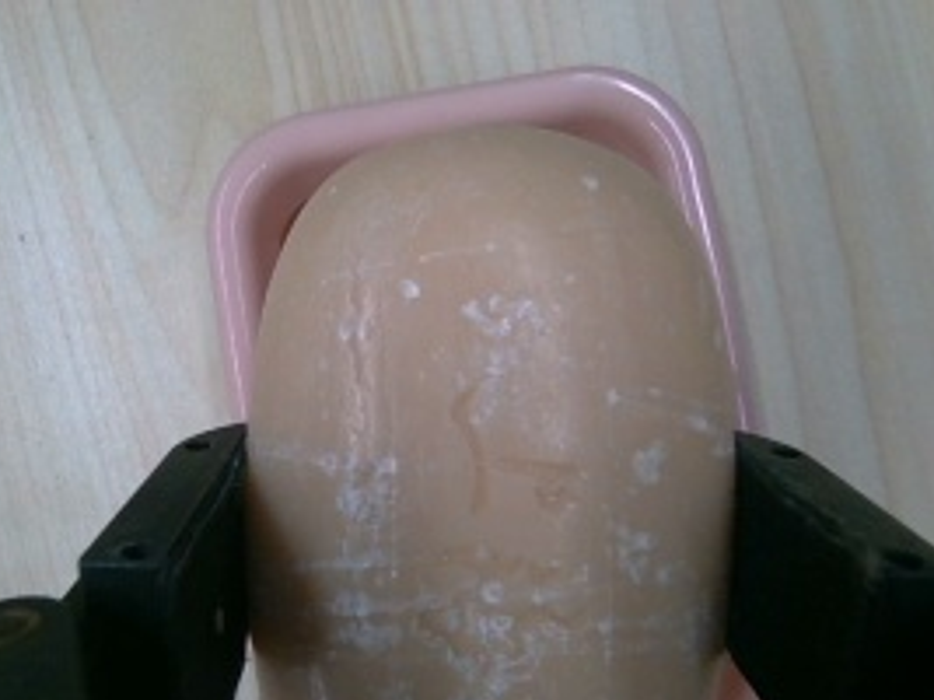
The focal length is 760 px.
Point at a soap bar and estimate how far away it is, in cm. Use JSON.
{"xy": [491, 491], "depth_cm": 6.8}
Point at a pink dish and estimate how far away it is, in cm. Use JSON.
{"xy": [592, 103], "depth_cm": 12.8}
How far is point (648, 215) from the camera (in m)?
0.075
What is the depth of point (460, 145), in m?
0.078
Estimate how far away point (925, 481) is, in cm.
15.9
